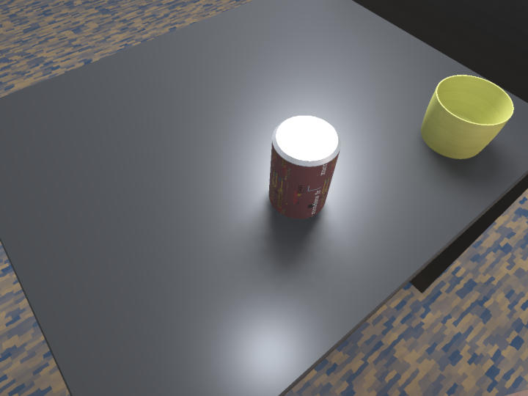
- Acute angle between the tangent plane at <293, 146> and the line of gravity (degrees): 90°
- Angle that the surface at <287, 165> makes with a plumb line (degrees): 1°
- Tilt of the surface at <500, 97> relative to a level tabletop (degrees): 90°
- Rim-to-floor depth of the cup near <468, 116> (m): 0.06 m
